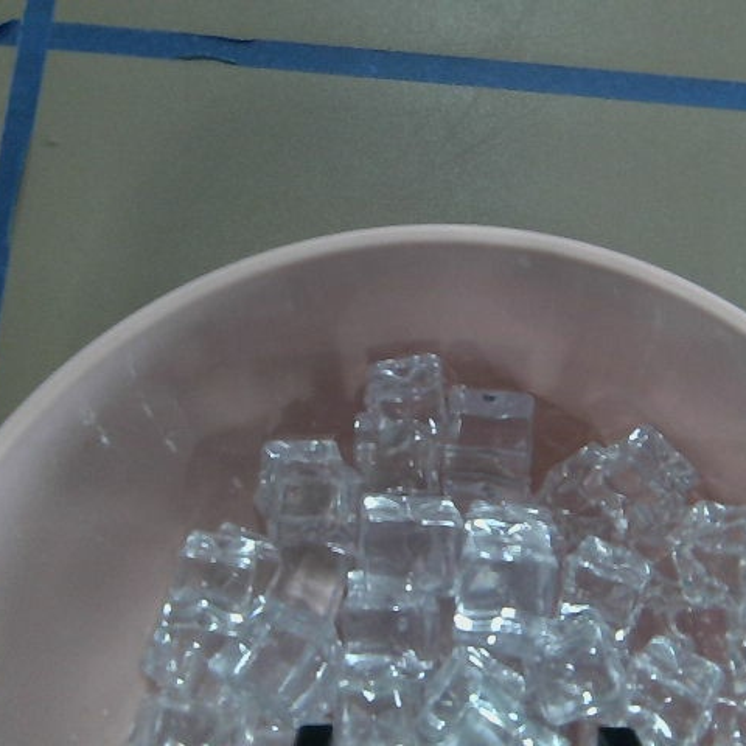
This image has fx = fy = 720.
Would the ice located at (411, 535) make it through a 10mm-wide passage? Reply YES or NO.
NO.
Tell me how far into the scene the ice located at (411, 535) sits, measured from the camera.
17.8cm.
